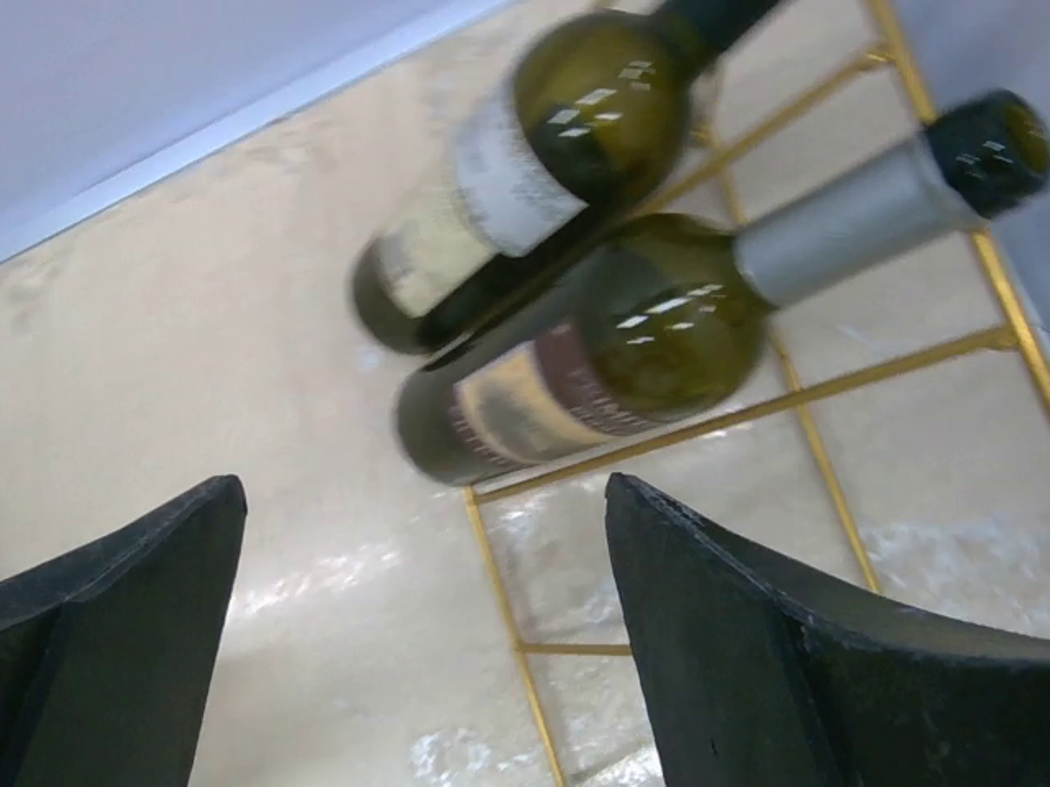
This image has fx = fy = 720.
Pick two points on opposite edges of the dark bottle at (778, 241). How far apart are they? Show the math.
True span: about 27.1 cm
Opposite edges: (428, 474), (1005, 92)
Span in pixels = sqrt((1005 - 428)^2 + (474 - 92)^2) = 692 px
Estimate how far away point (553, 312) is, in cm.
25.9
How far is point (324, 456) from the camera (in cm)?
45.5
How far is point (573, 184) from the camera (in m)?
0.256
